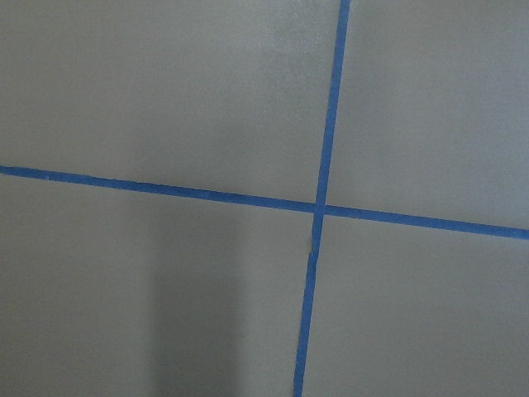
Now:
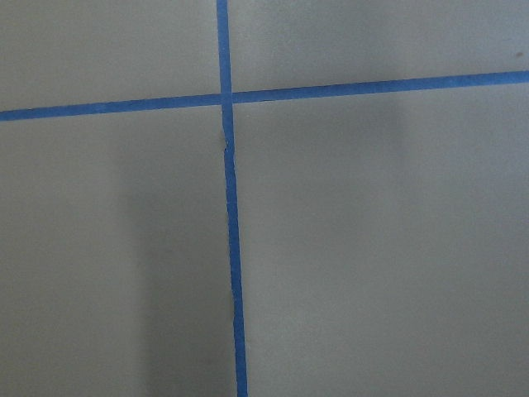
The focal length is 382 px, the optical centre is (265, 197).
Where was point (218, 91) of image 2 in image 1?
[314, 201]
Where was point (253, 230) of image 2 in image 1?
[322, 331]
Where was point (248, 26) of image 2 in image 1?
[349, 150]
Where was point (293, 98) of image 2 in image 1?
[378, 220]
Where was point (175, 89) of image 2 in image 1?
[275, 192]
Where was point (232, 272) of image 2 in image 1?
[297, 366]
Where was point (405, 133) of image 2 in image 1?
[470, 270]
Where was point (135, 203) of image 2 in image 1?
[218, 287]
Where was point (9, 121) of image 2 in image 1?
[115, 189]
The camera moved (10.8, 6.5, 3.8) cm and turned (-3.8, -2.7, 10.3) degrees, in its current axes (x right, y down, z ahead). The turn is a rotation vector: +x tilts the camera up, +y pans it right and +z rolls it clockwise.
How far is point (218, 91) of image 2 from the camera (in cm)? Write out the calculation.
Match in image 1: (314, 201)
Lens distortion: small
Corrected for the turn = (314, 201) rotated by (3.8, 2.7, -10.3) degrees = (330, 165)
Shift in x = 330 - 218 = 112 px
Pixels from centre = 330 - 265 = 65 px
Depth = (focal length · move right - pixels from centre · move ahead) / shift = (382 · 10.8 - 65 · 3.8) / 112 = (4125.6 - 247) / 112 = 3878.6 / 112 = 34.6 cm
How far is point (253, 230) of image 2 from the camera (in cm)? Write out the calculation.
Match in image 1: (322, 331)
Lens distortion: small
Corrected for the turn = (322, 331) rotated by (3.8, 2.7, -10.3) degrees = (360, 291)
Shift in x = 360 - 253 = 107 px
Pixels from centre = 360 - 265 = 95 px
Depth = (focal length · move right - pixels from centre · move ahead) / shift = (382 · 10.8 - 95 · 3.8) / 107 = (4125.6 - 361) / 107 = 3764.6 / 107 = 35.2 cm
